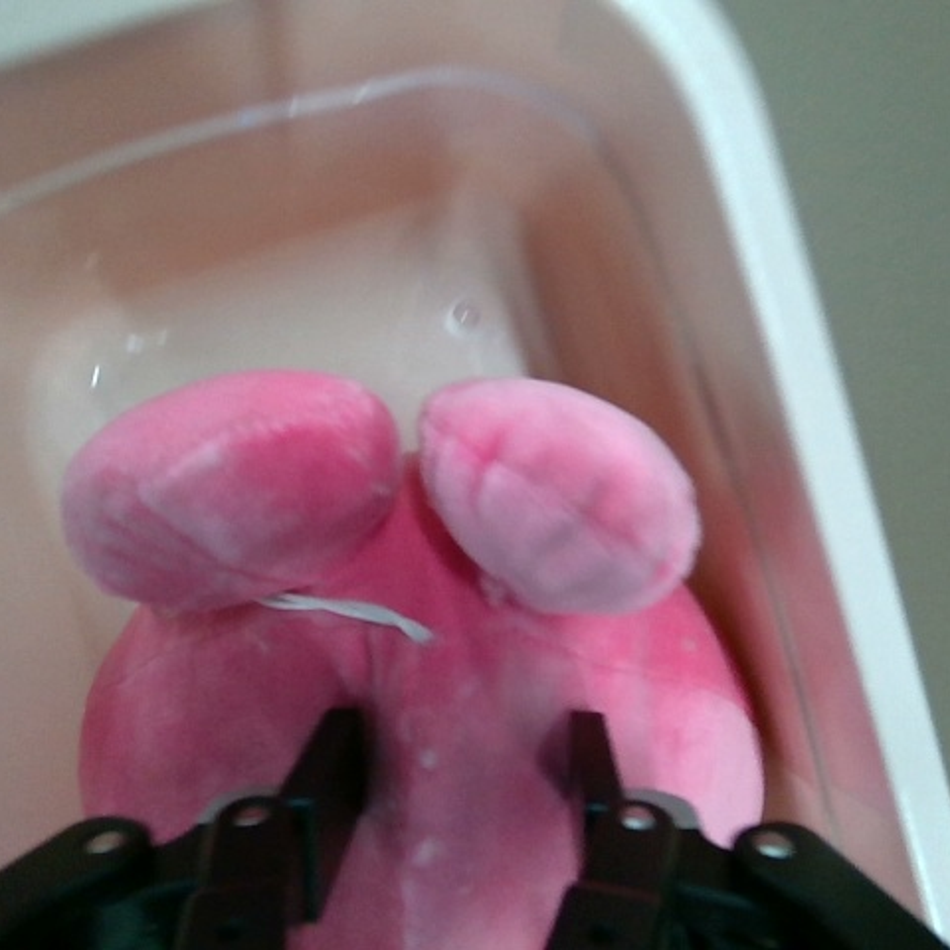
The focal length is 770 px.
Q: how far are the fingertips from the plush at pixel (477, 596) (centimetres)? 3 centimetres
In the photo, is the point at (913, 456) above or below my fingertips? above
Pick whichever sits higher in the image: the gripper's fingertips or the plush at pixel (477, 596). the plush at pixel (477, 596)
